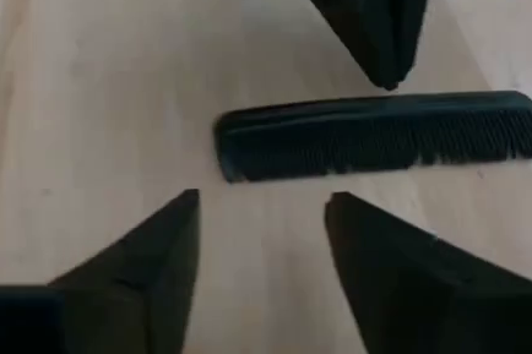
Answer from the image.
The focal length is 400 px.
The move that takes the tool tip to the black comb near column 383, row 135, in its own frame, is 5 centimeters right, 1 centimeter up and 4 centimeters forward.
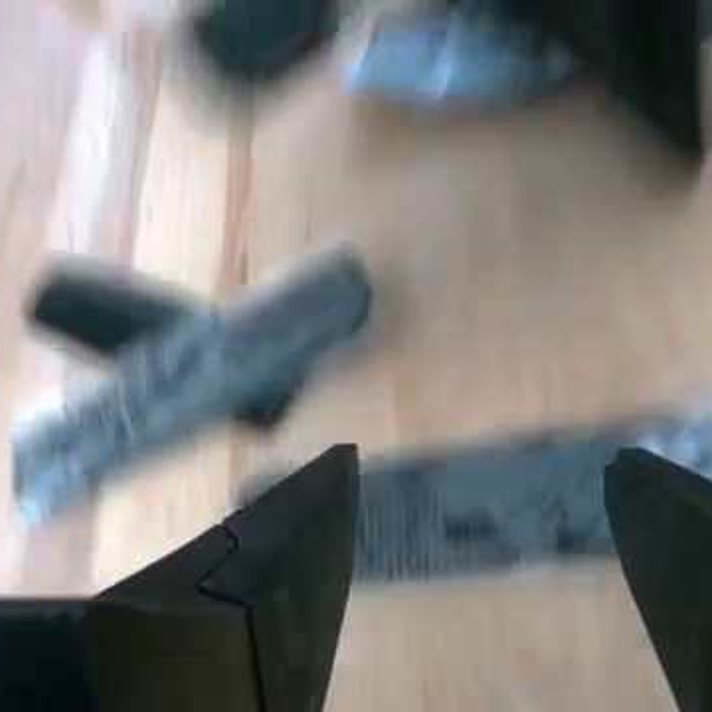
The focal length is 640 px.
The move that takes the tool tip to the silver-grey sachet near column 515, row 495, in its own frame, is 1 centimeter right, 3 centimeters down and 4 centimeters forward.
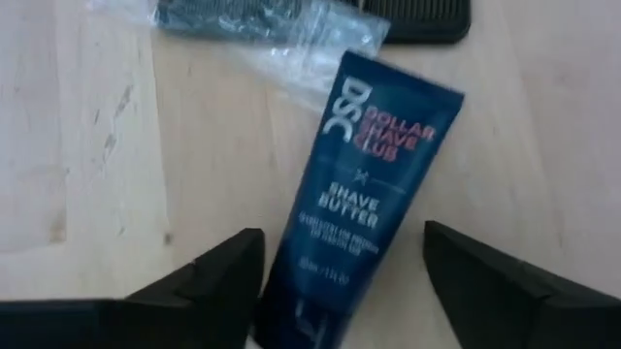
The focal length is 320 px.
The move that takes the tool tip to the dark blue tube, in its own frame, is 0 centimeters right, 2 centimeters up and 2 centimeters back.
